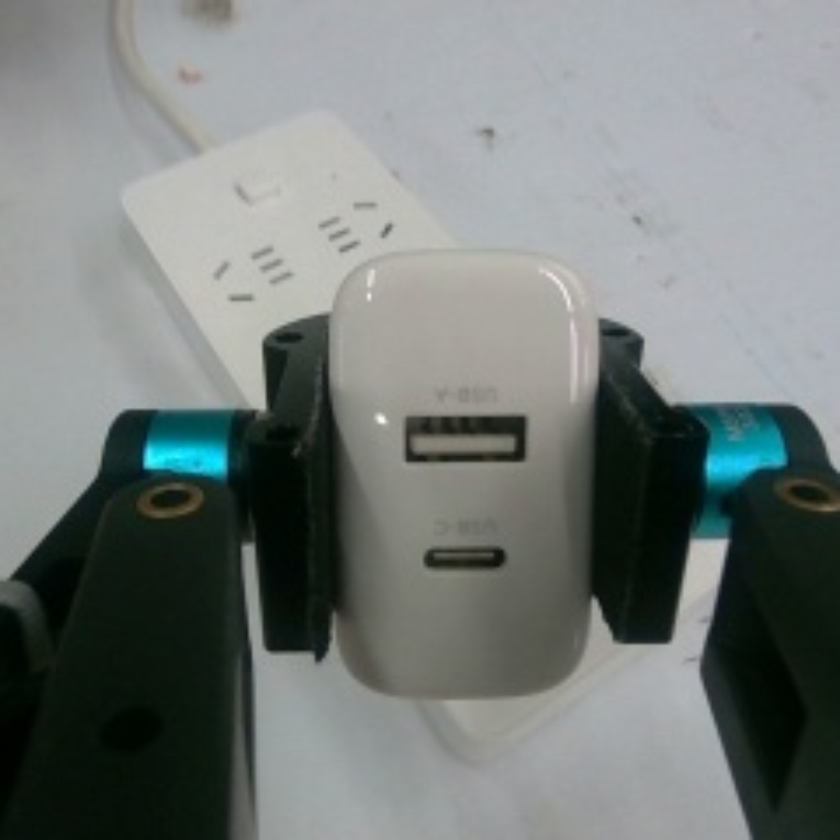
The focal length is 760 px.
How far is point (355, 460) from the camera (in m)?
0.096
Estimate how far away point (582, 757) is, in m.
0.196
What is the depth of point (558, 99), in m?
0.336
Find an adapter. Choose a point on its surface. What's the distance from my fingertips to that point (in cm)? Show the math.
Where the fingertips would meet: at (444, 463), depth ≈ 11.2 cm
Adapter: at (463, 323), depth ≈ 9.5 cm
Ahead = object depth - fingertip depth = 9.5 - 11.2 = -1.7 cm
Right of the fingertips ≈ 0.1 cm
Down from the fingertips ≈ -1.8 cm
Straight-line distance = √(ahead² + right² + down²) = √((-1.7)² + 0.1² + (-1.8)²) = 2.5 cm
